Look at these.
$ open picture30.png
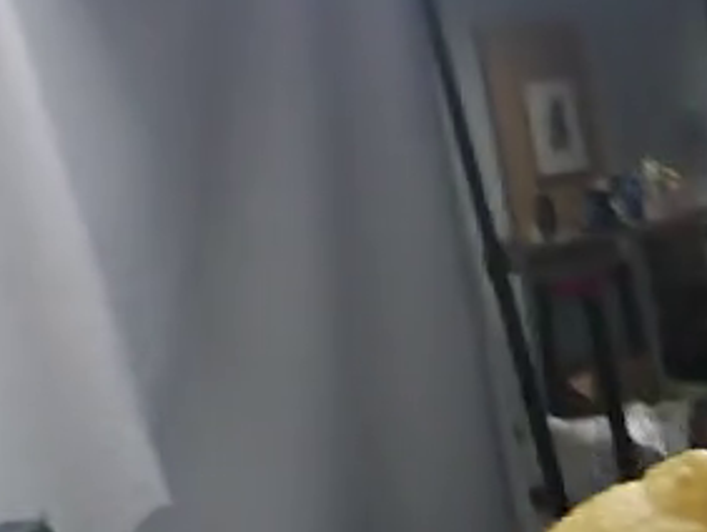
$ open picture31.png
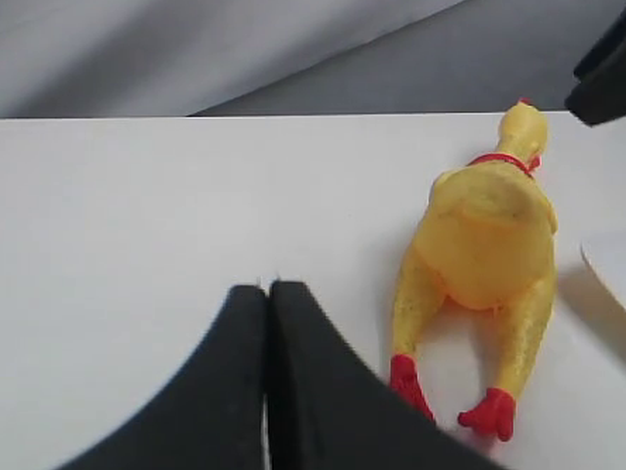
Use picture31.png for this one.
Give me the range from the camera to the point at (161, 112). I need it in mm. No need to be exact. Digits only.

820

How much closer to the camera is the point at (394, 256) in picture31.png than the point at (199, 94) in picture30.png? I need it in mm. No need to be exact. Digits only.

695

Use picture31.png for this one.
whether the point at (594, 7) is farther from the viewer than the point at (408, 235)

Yes.

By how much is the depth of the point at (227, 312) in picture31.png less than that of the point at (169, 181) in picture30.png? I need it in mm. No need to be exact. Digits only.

1017

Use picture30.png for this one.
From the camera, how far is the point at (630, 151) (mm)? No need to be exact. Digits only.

3646

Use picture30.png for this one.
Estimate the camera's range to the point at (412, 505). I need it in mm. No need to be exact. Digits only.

1206

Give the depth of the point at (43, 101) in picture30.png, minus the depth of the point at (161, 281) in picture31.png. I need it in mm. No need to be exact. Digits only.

616

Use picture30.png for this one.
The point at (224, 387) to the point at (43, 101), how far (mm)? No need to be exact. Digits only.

290

